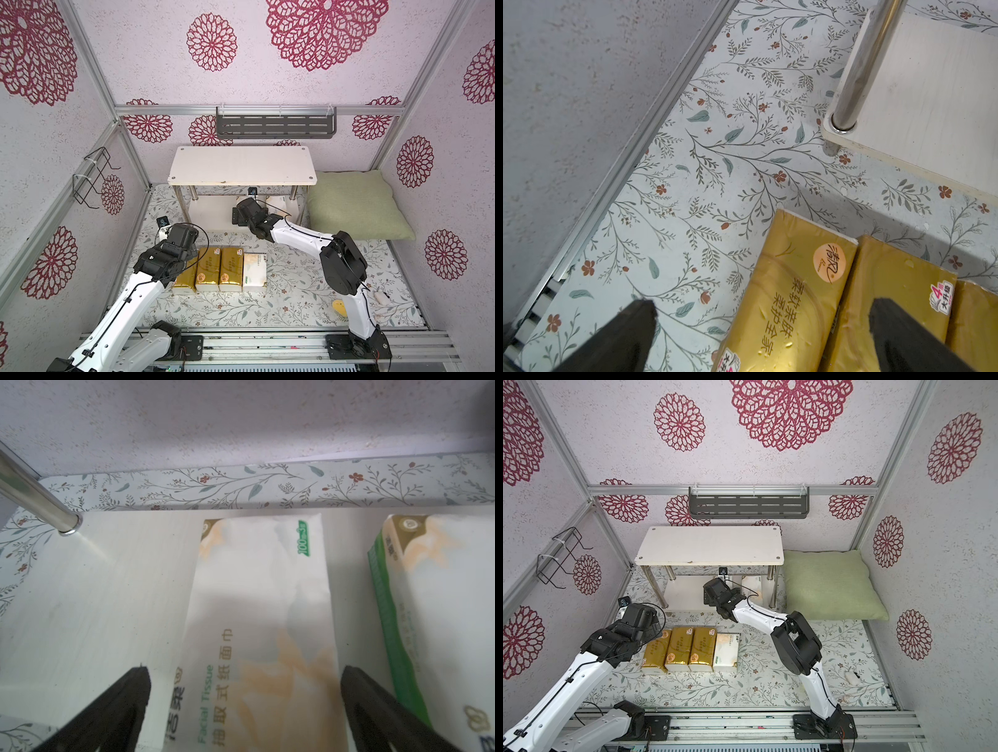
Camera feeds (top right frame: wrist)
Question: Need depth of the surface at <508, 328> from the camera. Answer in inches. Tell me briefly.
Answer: The surface at <508, 328> sits 13.5 inches from the camera.

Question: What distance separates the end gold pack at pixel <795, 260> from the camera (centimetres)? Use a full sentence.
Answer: The end gold pack at pixel <795, 260> appears at a camera distance of 21.5 centimetres.

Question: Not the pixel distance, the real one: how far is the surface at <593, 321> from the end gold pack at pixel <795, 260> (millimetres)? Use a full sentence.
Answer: distance from the surface at <593, 321> to the end gold pack at pixel <795, 260> is roughly 251 millimetres

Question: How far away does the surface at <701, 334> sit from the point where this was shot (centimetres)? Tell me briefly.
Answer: The depth of the surface at <701, 334> is 28.0 centimetres.

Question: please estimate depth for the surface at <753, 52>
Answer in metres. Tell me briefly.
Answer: The surface at <753, 52> sits 0.384 metres from the camera.

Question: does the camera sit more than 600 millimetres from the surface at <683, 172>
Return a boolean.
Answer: false

